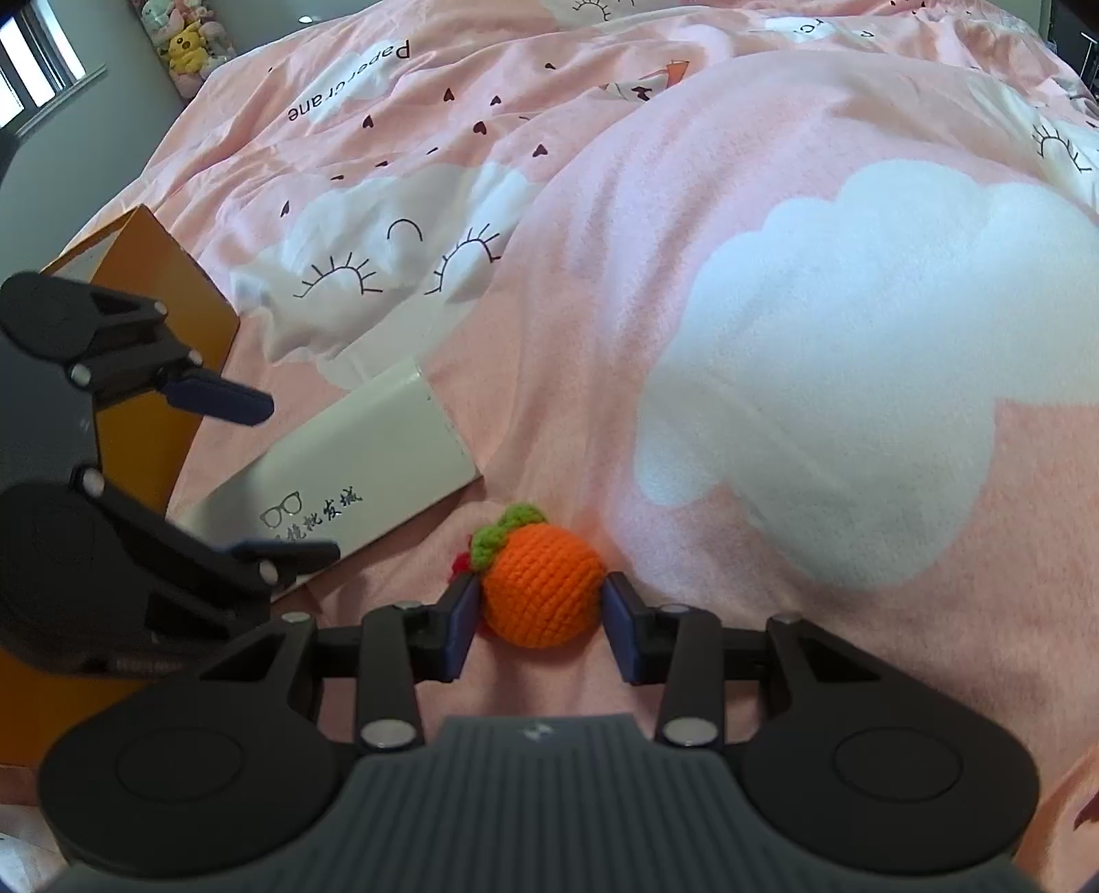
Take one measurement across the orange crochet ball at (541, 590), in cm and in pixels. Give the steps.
Real span: about 3.4 cm
Endpoints: (533, 647), (552, 526)
Span in the image = sqrt((552 - 533)^2 + (647 - 526)^2) = 122 px
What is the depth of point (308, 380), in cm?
25.7
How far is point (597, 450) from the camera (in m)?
0.173
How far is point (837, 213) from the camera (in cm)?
10.6
